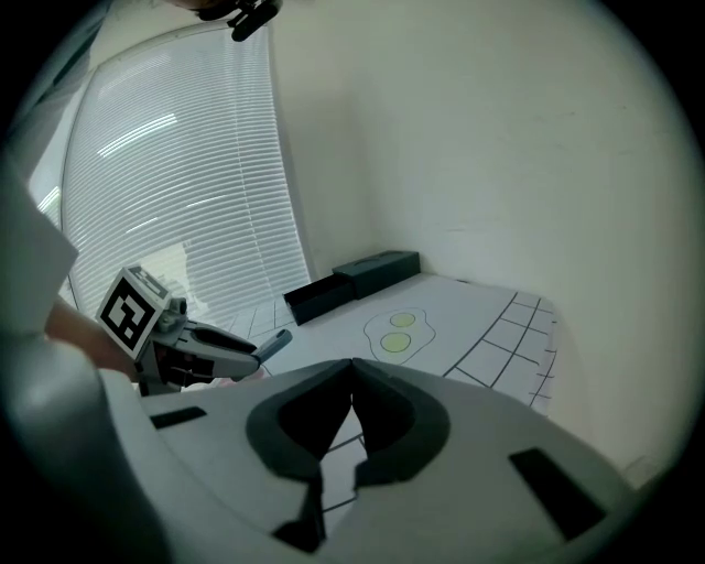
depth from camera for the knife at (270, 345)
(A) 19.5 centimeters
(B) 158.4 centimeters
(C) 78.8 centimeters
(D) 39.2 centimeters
A
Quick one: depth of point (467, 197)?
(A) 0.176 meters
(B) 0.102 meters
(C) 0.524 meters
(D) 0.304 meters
D
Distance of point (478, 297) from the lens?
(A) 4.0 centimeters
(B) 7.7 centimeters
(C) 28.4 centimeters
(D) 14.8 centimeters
C
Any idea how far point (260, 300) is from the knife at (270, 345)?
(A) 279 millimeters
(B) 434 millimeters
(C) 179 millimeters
B
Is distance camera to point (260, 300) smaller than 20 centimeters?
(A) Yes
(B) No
B
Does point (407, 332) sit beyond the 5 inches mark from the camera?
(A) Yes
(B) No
A
